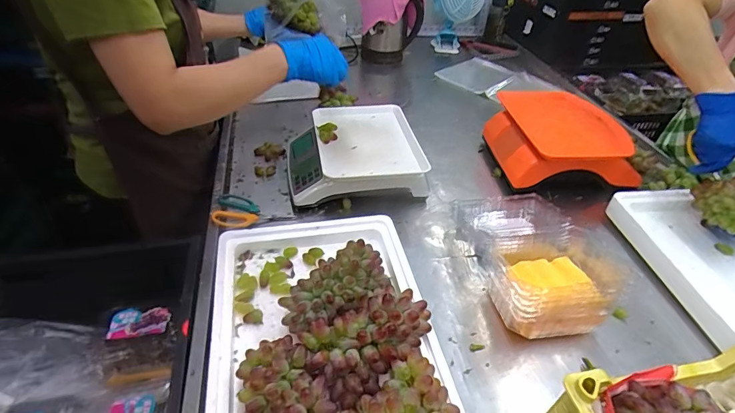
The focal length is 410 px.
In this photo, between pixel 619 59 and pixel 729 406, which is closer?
pixel 729 406

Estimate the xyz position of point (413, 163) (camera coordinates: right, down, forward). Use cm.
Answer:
(8.9, -8.3, 79.5)

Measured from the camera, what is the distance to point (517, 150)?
0.899 metres

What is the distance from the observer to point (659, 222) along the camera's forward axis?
31.84 inches

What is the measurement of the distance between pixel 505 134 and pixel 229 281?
0.685 m

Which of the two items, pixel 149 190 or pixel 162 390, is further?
pixel 149 190

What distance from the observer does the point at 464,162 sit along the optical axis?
100.3 cm

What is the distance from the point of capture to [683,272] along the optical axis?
719 mm

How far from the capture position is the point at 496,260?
645 millimetres

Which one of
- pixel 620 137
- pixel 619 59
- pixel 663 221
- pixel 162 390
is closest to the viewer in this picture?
pixel 162 390

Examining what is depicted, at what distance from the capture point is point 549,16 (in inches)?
54.19

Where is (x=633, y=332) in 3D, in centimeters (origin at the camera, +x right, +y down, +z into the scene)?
(41.7, 19.8, 64.8)

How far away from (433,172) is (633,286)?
1.447 feet

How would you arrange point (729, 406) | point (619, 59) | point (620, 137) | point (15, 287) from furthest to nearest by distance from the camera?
point (619, 59) → point (620, 137) → point (15, 287) → point (729, 406)

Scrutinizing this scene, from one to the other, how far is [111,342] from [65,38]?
1.570 feet

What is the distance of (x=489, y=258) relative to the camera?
0.660 meters

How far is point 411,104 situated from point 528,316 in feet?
2.771

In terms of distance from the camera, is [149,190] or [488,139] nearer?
[149,190]

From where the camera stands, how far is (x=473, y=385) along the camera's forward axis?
1.872ft

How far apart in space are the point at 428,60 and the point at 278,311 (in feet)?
3.657

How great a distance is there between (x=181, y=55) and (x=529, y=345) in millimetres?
755

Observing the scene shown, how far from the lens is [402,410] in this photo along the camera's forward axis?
0.439 metres

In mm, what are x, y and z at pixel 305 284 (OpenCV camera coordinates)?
(-86, 109, 576)
